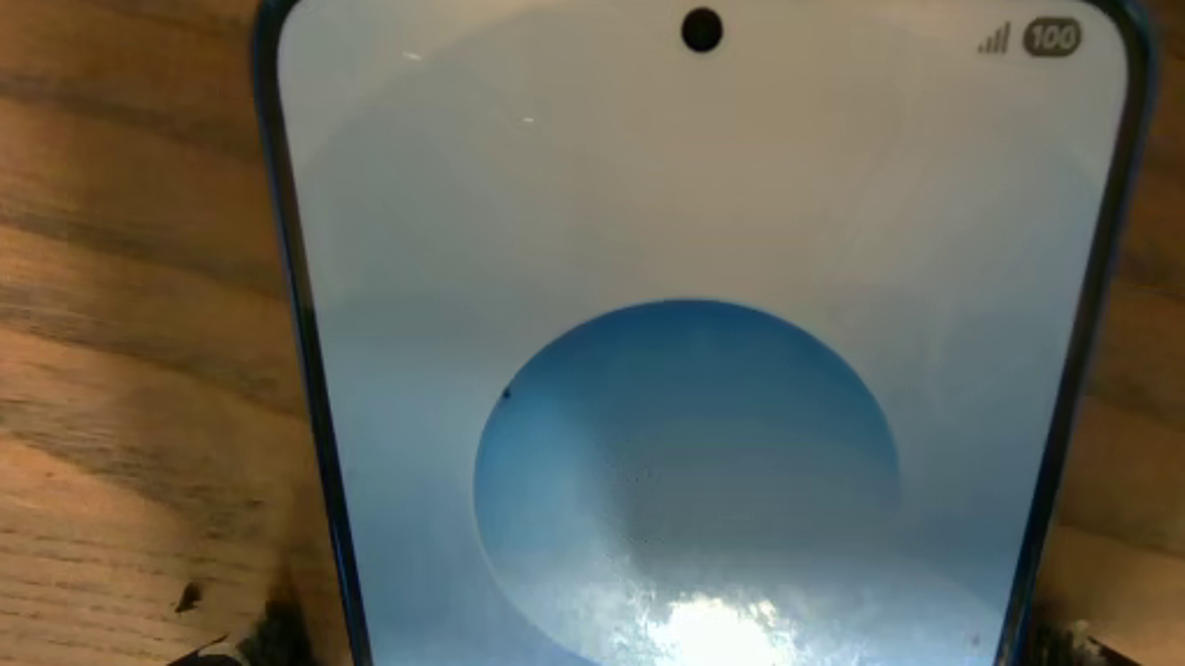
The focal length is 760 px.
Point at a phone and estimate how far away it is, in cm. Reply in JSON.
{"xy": [701, 222], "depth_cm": 6.6}
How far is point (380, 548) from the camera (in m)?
0.080
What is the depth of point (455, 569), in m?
0.081
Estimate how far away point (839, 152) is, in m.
0.064
